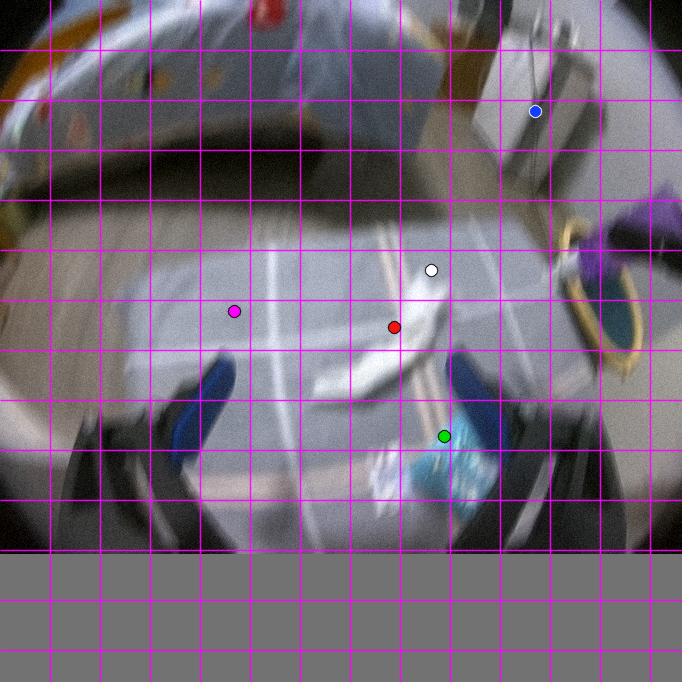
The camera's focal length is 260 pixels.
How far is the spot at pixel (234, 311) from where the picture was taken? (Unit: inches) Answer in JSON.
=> {"answer_in": 8.9}
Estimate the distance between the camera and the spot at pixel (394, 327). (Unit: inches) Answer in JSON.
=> {"answer_in": 9.2}
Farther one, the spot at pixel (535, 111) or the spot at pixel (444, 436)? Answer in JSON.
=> {"answer": "spot at pixel (535, 111)"}
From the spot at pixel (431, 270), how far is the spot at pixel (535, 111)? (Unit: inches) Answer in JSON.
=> {"answer_in": 32.4}
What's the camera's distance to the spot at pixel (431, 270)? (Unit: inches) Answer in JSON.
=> {"answer_in": 10.5}
